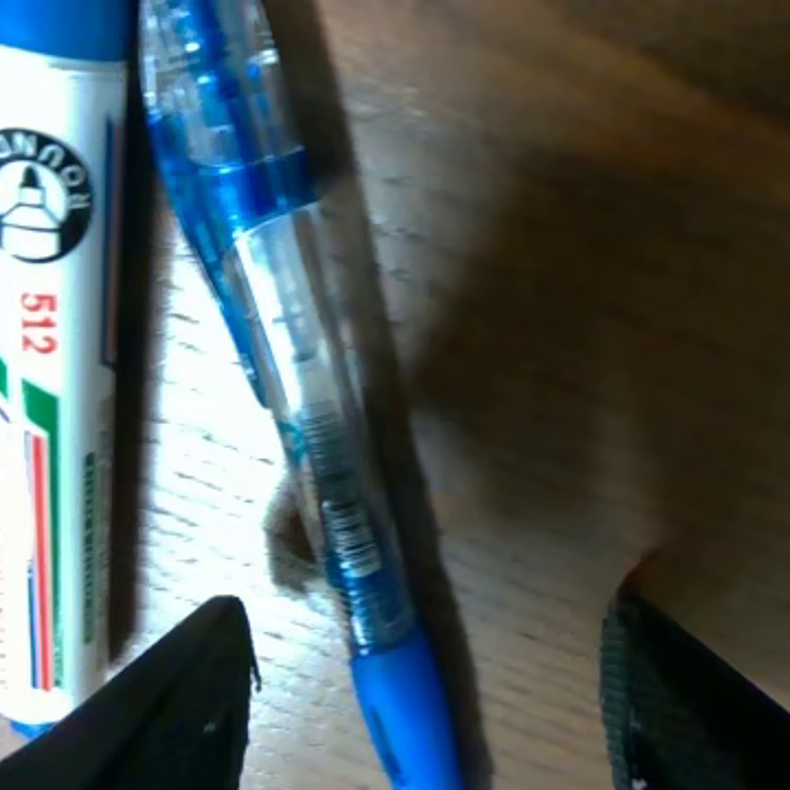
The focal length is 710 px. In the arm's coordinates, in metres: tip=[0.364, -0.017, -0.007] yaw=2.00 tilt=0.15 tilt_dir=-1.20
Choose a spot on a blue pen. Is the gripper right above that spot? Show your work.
Blue pen: pixel (227, 143)
Spot straight below the gripper: (422, 652)
Offset right in the image ≈ -0.017 m
Offset up in the image ≈ 0.065 m
Image right, in the arm's axes = (cos(yaw), sin(yaw)) = (cos(2.00), sin(2.00)) = (-0.416, 0.909)
Image up, in the arm's axes = (-sin(yaw), cos(yaw)) = (-0.909, -0.416)
Move = offset right × image right + offset up × image up = -0.017 × (-0.416, 0.909) + 0.065 × (-0.909, -0.416) = (-0.052, -0.042) m
Goal = tip + move = (0.364, -0.017) + (-0.052, -0.042) = (0.312, -0.059) m
Length of the move = √((-0.052)² + (-0.042)²) = 0.067 m
Lined up (within 0.02 m)? 0.067 ≥ 0.02, so no
